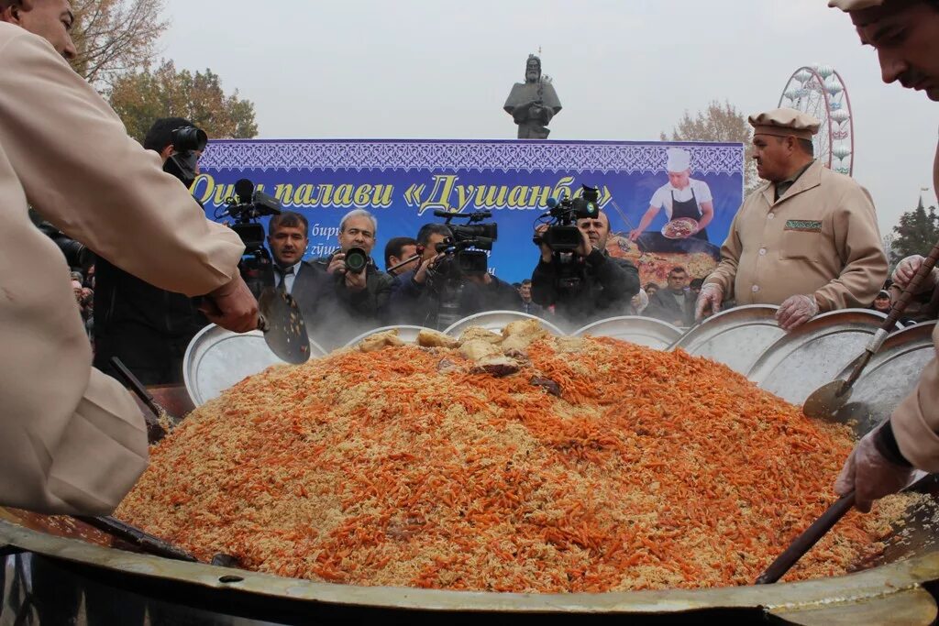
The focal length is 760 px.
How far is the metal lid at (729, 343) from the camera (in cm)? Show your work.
Endpoints: (679, 339), (779, 339)
Physical size ≈ 35.3 cm
Apparent size = 779 - 679 = 100 px
Depth = focal length * physical size / apparent size = 760 * 35.3 / 100 = 268.3 cm
